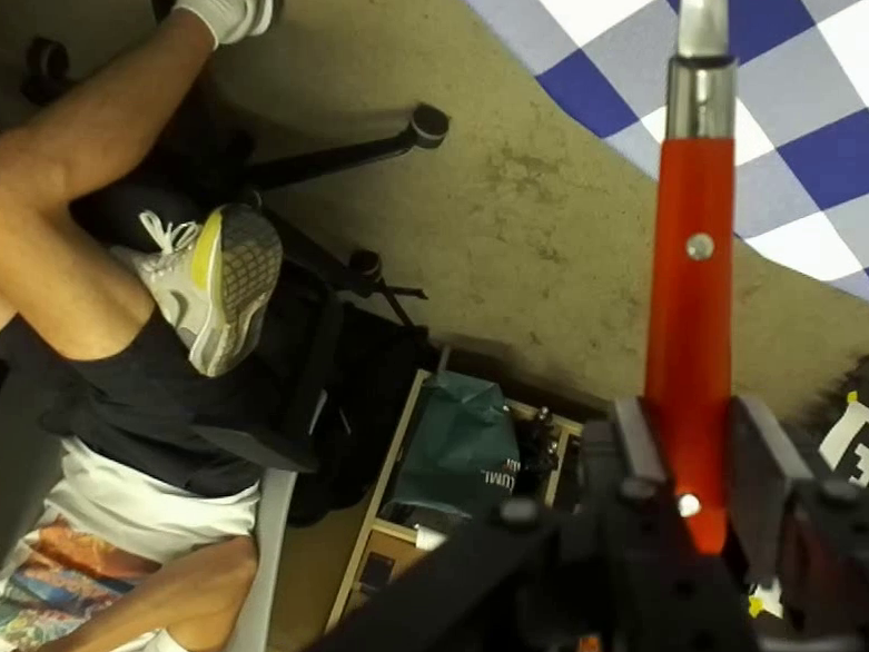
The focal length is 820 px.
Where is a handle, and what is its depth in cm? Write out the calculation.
Position in the image: (691, 284)
Edges: (647, 345), (729, 346)
Apparent size = √((729 - 647)² + (346 - 345)²) = 82 px
True size ≈ 1.6 cm
Depth = focal length × true size / apparent size = 820 × 1.6 / 82 = 16.0 cm
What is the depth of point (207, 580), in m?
1.267
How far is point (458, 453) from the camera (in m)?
1.659
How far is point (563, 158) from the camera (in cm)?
133.8
